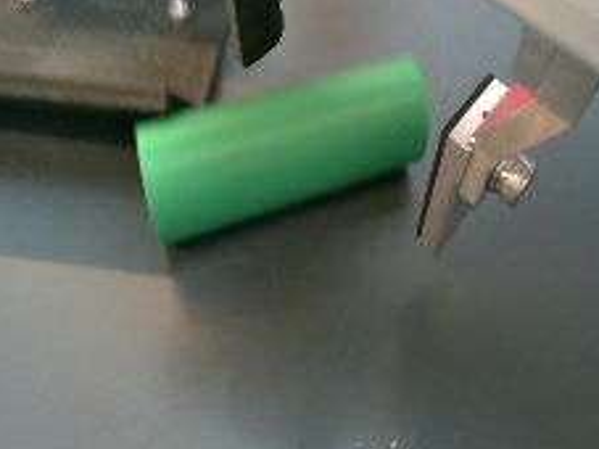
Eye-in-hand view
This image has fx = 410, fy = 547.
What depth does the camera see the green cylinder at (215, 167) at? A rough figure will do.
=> 5 in
